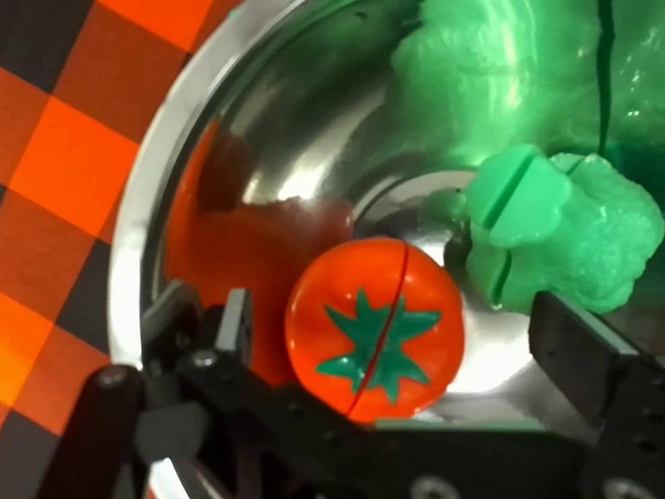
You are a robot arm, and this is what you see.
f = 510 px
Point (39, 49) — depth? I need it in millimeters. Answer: Close to 197 mm.
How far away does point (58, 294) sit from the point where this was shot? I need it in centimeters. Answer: That's 20.7 cm.
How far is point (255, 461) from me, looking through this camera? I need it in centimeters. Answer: Close to 9.4 cm.
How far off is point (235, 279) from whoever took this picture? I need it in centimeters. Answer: That's 16.0 cm.
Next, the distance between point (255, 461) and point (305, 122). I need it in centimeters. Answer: About 10.1 cm apart.
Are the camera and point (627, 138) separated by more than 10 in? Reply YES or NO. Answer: NO
